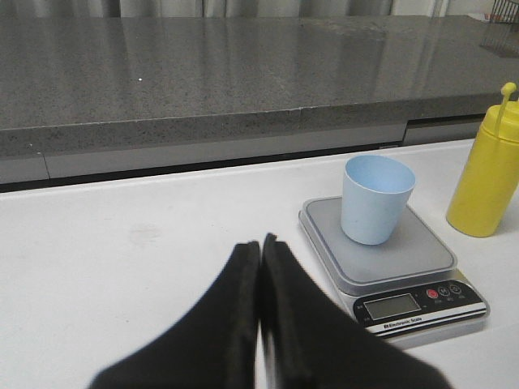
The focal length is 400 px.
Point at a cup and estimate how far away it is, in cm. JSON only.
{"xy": [379, 182], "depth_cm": 45.6}
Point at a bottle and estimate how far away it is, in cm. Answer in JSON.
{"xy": [489, 180], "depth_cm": 49.3}
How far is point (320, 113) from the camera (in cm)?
62.7
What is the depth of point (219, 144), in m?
0.621
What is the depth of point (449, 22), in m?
1.210
